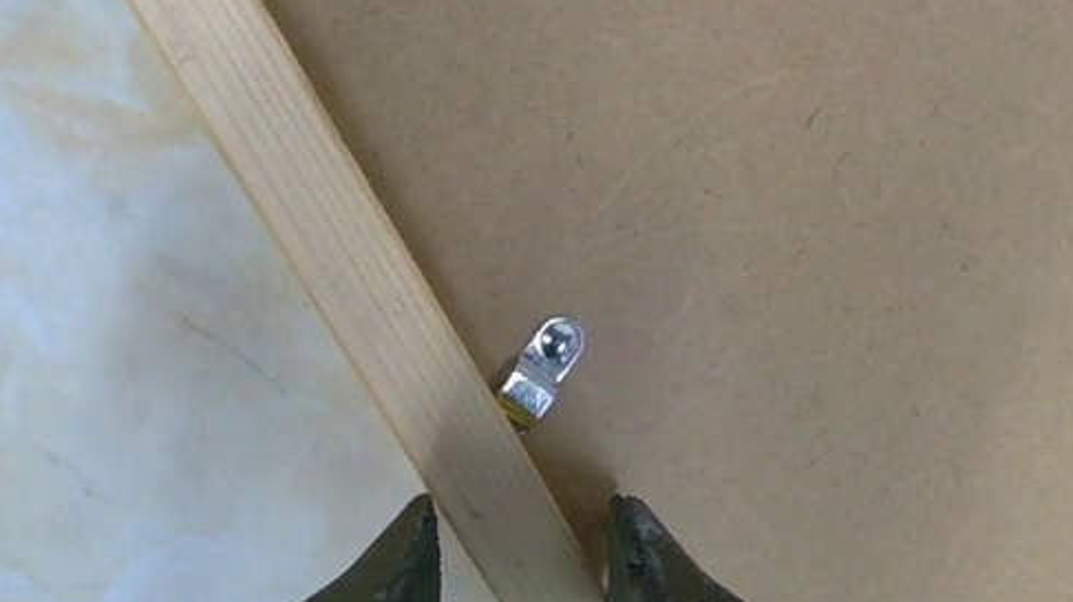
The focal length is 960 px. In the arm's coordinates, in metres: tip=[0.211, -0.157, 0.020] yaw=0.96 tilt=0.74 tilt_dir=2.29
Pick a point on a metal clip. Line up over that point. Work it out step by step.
Metal clip: pixel (542, 367)
Going straight down, the gripper lands at: (519, 514)
Gap right in the picture ≈ 0.005 m
Gap up in the picture ≈ 0.023 m
Picture right, in the arm's axes = (cos(yaw), sin(yaw)) = (cos(0.96), sin(0.96)) = (0.574, 0.819)
Picture up, in the arm's axes = (-sin(yaw), cos(yaw)) = (-0.819, 0.574)
Move = gap right · picture right + gap up · picture up = 0.005 · (0.574, 0.819) + 0.023 · (-0.819, 0.574) = (-0.016, 0.017) m
Goal = tip + move = (0.211, -0.157) + (-0.016, 0.017) = (0.195, -0.140) m
Length of the move = √((-0.016)² + 0.017²) = 0.023 m
Lined up already (within 0.02 m)? 0.023 ≥ 0.02, so no
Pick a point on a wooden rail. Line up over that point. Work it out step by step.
Wooden rail: pixel (303, 179)
Going straight down, the gripper lands at: (519, 514)
Gap right in the picture ≈ -0.032 m
Gap up in the picture ≈ 0.052 m
Picture right, in the arm's axes = (cos(yaw), sin(yaw)) = (cos(0.96), sin(0.96)) = (0.574, 0.819)
Picture up, in the arm's axes = (-sin(yaw), cos(yaw)) = (-0.819, 0.574)
Move = gap right · picture right + gap up · picture up = -0.032 · (0.574, 0.819) + 0.052 · (-0.819, 0.574) = (-0.061, 0.004) m
Goal = tip + move = (0.211, -0.157) + (-0.061, 0.004) = (0.150, -0.153) m
Length of the move = √((-0.061)² + 0.004²) = 0.061 m
Lined up already (within 0.02 m)? 0.061 ≥ 0.02, so no
